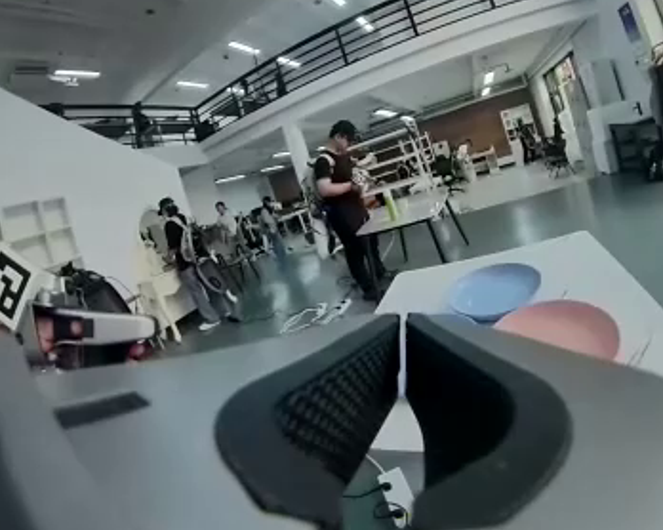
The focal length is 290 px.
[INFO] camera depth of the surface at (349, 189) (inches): 93.9
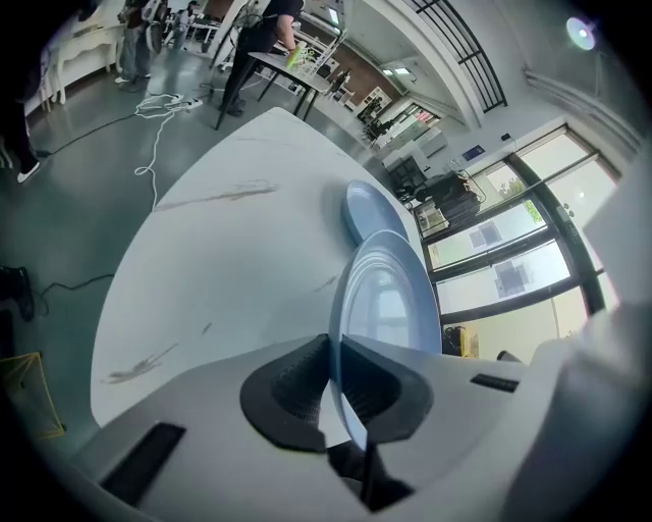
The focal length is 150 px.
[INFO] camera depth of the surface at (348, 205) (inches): 11.1
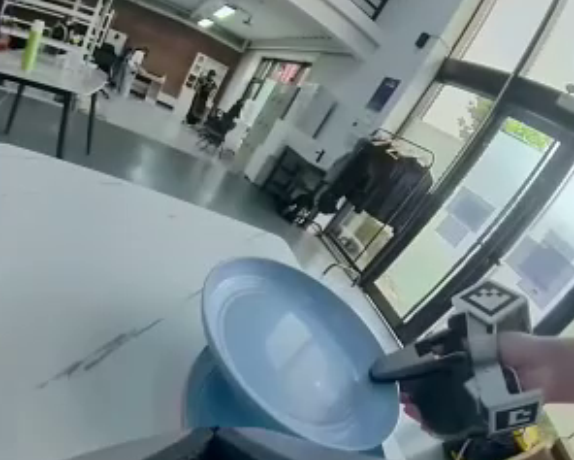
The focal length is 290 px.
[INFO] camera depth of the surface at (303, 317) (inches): 13.5
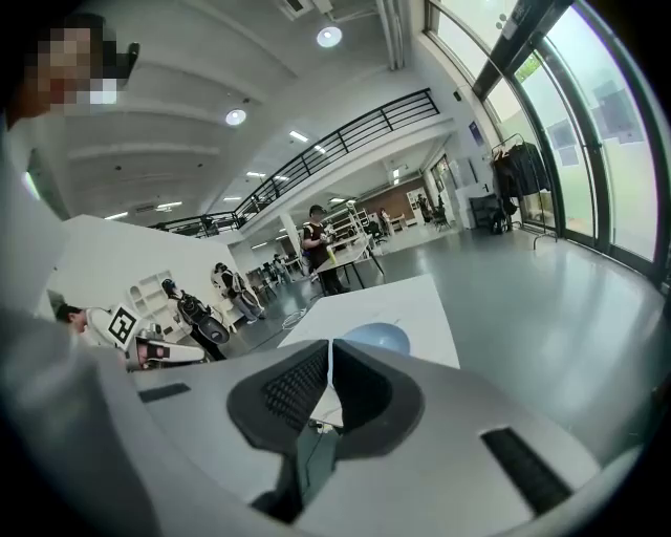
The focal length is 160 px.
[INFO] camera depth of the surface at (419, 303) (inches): 22.4
